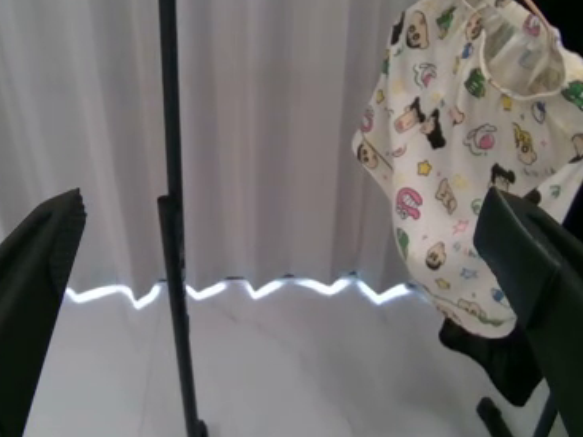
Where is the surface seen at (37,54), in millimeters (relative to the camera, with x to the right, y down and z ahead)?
(-570, -367, 1093)

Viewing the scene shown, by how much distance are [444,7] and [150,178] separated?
0.861m

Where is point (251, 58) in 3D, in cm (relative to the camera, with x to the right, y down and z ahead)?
(-9.2, -35.9, 115.0)

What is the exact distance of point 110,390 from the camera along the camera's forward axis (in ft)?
4.410

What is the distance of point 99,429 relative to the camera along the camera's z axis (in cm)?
125.2

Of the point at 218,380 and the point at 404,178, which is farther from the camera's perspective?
the point at 218,380

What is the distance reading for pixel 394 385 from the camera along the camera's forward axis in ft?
4.657

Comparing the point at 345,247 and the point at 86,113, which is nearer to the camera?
the point at 86,113

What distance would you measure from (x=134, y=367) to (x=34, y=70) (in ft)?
2.709

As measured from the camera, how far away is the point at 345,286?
1689 mm

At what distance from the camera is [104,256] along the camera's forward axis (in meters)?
1.467

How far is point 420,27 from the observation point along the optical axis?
77.1cm

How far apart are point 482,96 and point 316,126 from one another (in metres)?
0.593

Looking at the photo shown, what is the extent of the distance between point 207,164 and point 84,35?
0.414 meters

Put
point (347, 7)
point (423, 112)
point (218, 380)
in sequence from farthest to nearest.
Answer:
point (218, 380) > point (347, 7) > point (423, 112)

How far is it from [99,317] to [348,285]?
79.4 centimetres

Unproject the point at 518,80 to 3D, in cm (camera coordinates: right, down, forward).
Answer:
(28.1, -17.2, 66.9)

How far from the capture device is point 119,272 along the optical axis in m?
1.511

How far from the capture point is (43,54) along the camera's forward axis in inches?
43.19

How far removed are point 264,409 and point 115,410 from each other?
0.393 metres

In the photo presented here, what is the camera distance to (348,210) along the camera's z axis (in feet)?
4.700

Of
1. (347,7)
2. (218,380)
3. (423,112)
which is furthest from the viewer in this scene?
(218,380)

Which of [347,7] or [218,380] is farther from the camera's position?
[218,380]
